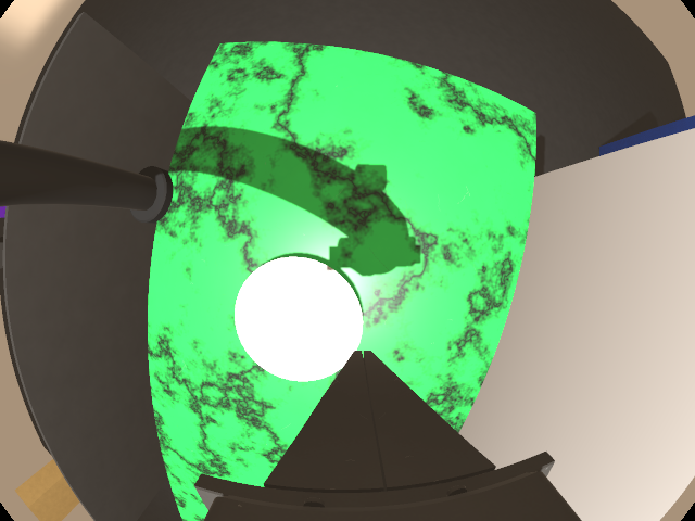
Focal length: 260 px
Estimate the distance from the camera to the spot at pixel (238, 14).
41.2 inches
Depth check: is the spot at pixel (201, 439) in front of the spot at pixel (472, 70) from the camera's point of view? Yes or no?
yes
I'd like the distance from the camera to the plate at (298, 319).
13.5 inches
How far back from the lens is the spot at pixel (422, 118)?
12.8 inches
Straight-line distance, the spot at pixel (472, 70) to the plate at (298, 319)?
61.0 inches
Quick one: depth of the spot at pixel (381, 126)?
12.9 inches
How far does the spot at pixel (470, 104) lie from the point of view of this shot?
12.7 inches
